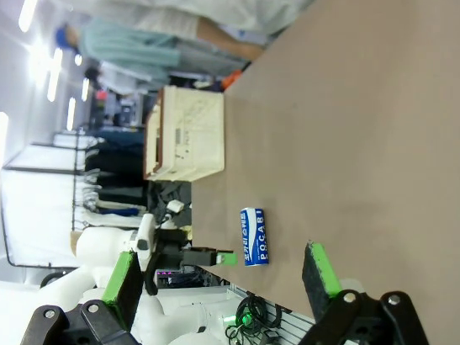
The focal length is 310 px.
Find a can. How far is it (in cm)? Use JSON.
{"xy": [254, 237], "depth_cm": 66.4}
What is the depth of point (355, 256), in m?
0.414
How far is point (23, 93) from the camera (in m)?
2.929
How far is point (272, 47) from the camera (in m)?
0.689
